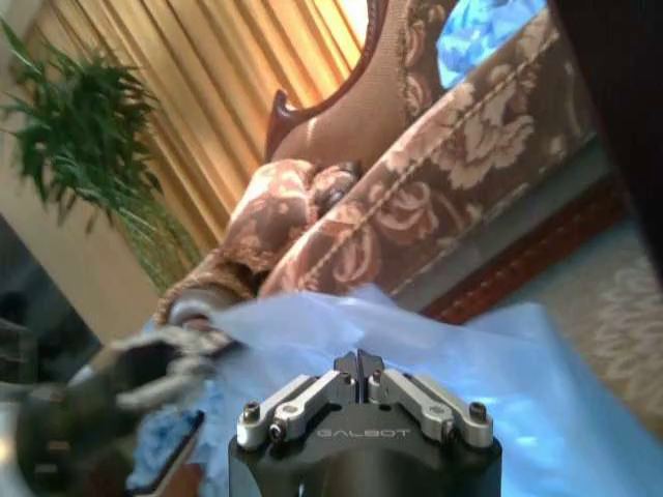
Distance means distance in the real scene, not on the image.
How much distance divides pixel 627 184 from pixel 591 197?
42.5 cm

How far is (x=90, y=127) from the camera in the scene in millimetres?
1809

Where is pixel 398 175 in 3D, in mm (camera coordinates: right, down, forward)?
(153, -144, 811)

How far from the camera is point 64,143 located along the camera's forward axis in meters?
1.79

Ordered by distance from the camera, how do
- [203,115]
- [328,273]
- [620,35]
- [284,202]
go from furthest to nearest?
[203,115] > [284,202] > [328,273] > [620,35]

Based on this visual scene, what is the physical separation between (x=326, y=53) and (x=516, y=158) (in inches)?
71.91

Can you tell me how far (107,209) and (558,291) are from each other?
2268 mm

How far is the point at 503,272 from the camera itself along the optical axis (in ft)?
2.84

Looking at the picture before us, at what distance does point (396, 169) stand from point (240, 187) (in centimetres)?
209.2

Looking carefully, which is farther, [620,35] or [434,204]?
[434,204]

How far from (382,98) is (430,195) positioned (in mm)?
928

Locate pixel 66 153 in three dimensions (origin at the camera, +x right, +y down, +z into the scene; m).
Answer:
(-1.443, -0.410, 1.802)

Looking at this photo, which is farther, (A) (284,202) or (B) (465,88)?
(A) (284,202)

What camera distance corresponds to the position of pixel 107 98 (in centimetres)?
186.5

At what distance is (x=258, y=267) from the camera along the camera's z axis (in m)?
1.07

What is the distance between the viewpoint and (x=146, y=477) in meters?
1.45

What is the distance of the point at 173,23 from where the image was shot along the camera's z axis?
7.769ft

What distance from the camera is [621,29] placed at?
0.38 metres

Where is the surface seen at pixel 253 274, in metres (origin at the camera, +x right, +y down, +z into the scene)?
(-0.271, 0.049, 1.123)

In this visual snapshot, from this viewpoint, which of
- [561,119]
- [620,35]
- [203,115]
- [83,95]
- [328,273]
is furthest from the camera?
[203,115]

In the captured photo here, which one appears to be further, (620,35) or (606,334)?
(606,334)

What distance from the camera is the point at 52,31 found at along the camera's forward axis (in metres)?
2.54

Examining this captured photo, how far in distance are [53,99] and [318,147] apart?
140.9cm
